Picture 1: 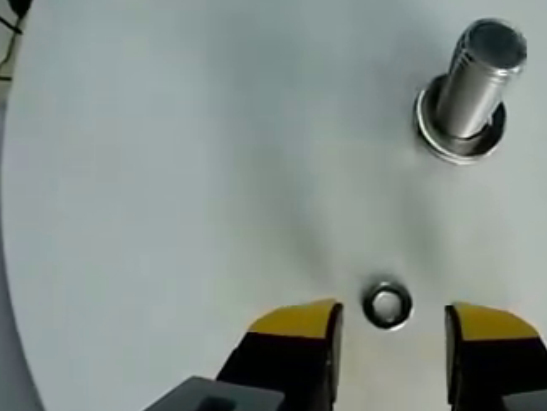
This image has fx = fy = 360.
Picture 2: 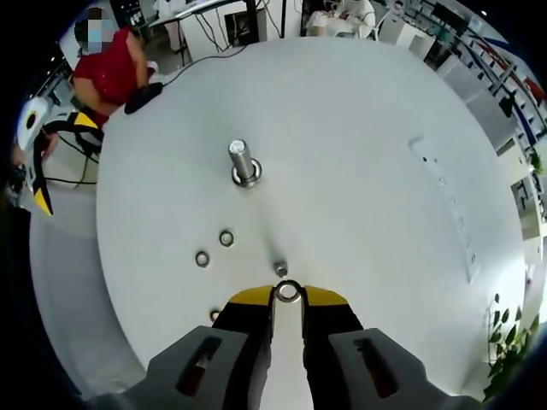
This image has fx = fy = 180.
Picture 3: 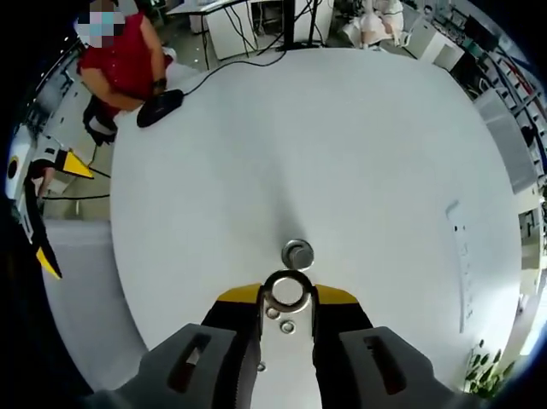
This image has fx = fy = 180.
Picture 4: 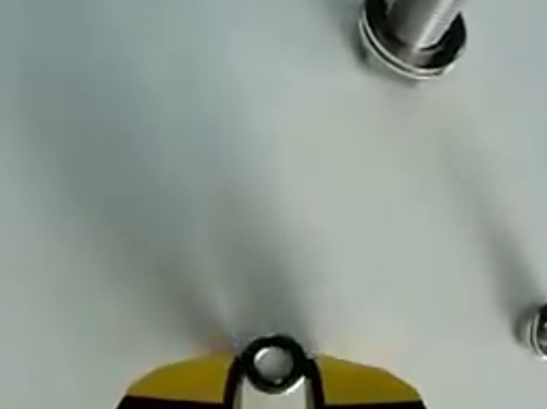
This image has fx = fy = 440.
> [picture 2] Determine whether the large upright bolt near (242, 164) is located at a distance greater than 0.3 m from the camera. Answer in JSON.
{"answer": false}
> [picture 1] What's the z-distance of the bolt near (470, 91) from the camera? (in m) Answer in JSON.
{"answer_m": 0.084}
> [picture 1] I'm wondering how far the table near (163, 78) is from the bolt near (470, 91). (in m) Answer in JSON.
{"answer_m": 0.156}
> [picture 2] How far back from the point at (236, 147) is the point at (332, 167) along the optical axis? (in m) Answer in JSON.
{"answer_m": 0.070}
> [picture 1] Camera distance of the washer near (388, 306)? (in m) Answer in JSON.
{"answer_m": 0.132}
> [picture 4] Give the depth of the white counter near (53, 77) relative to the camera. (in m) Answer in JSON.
{"answer_m": 0.140}
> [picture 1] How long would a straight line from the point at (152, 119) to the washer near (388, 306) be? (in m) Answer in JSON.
{"answer_m": 0.145}
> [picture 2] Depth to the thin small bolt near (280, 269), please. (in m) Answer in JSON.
{"answer_m": 0.190}
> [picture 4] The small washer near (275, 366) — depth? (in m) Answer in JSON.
{"answer_m": 0.128}
